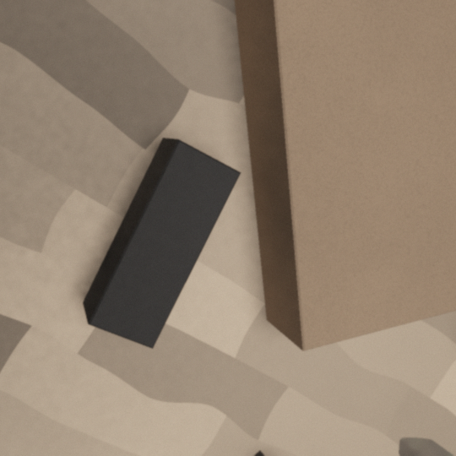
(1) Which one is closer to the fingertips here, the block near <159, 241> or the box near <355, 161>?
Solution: The block
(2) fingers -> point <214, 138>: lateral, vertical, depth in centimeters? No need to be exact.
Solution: 3 cm to the right, 7 cm up and 16 cm forward
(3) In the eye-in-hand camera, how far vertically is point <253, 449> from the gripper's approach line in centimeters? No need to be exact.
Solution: 12 cm down
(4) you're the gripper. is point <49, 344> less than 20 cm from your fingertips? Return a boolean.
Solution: True
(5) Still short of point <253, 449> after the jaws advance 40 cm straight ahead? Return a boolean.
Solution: False
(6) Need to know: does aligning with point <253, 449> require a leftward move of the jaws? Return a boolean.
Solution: False
